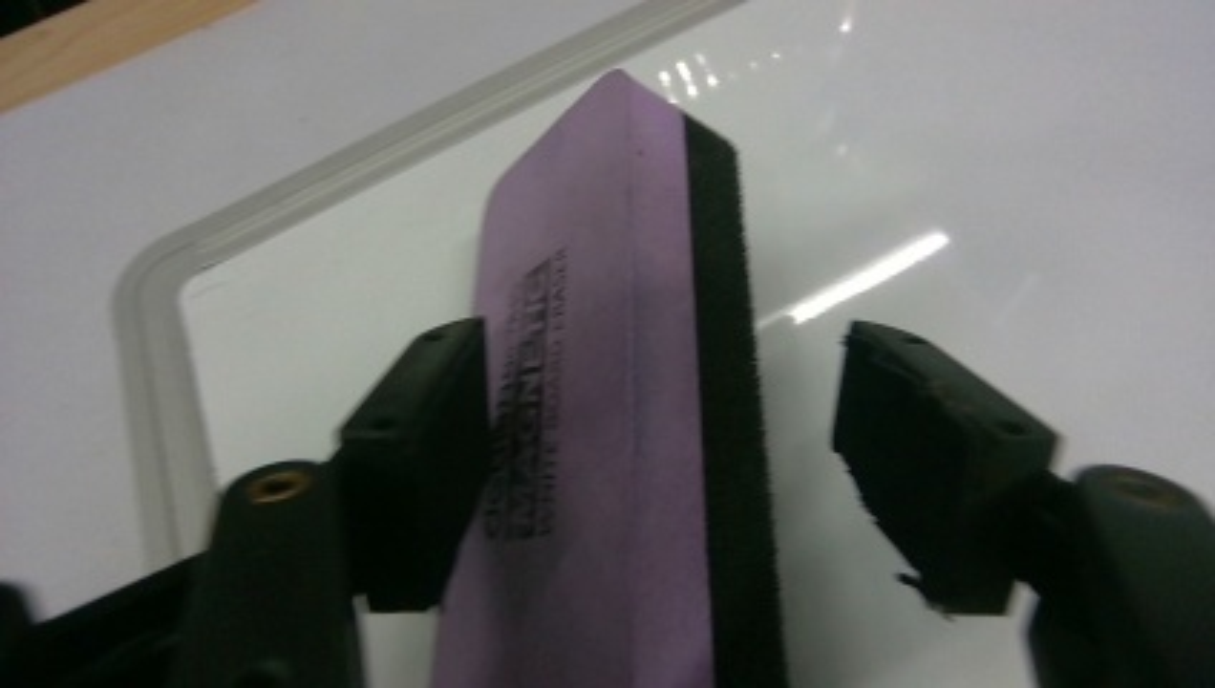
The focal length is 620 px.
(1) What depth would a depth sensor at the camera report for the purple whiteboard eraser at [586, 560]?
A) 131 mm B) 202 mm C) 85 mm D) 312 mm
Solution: C
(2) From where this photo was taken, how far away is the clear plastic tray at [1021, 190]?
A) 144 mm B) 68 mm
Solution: A
